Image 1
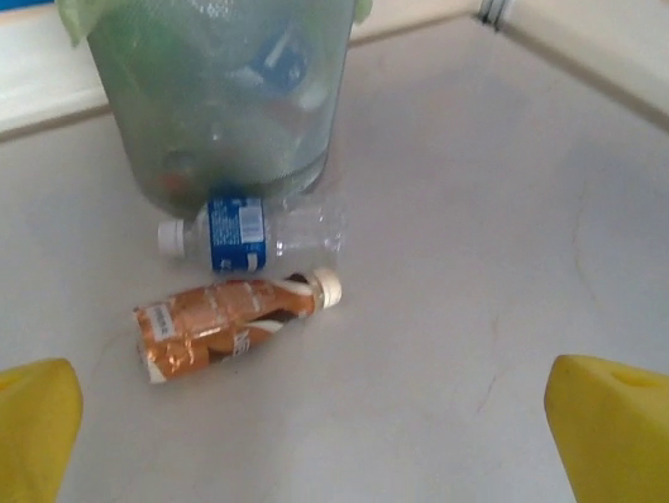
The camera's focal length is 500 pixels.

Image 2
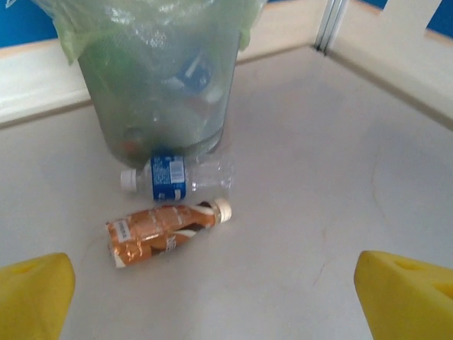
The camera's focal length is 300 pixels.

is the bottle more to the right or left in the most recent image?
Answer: left
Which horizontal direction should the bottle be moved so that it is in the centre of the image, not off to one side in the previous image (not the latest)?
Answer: right
